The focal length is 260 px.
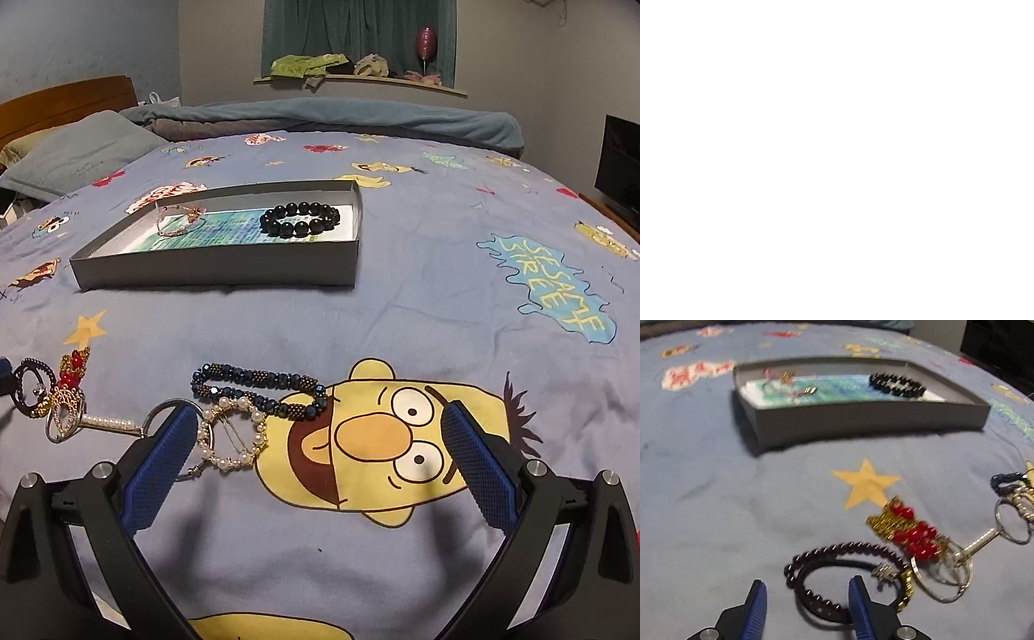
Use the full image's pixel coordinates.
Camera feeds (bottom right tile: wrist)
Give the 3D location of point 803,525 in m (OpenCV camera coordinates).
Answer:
(-0.020, 0.027, 0.152)

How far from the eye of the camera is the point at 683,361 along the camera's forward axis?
449 mm

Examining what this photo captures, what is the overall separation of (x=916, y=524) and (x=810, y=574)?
80 millimetres

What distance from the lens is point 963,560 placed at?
160mm

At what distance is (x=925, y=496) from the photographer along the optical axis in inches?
7.57

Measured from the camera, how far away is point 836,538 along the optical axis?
152mm

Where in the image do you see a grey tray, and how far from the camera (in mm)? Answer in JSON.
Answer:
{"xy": [875, 422], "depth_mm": 230}

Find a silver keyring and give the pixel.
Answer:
(975, 543)

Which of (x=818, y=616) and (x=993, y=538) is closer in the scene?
(x=818, y=616)

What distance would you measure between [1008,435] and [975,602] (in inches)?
11.86

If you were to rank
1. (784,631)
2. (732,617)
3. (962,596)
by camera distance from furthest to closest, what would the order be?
(962,596) → (784,631) → (732,617)

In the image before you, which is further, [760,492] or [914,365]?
[914,365]

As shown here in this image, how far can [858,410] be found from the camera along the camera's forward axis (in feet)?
0.703

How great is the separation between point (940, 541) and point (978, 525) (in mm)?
48

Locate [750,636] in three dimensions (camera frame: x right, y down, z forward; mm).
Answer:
(-29, 53, 73)

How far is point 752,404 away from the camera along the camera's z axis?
0.187m

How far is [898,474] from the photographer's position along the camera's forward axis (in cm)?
20.4

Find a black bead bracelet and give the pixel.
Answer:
(896, 385)

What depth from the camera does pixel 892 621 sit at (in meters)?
0.080

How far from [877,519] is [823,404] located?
0.322ft

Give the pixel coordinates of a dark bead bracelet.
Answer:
(842,576)
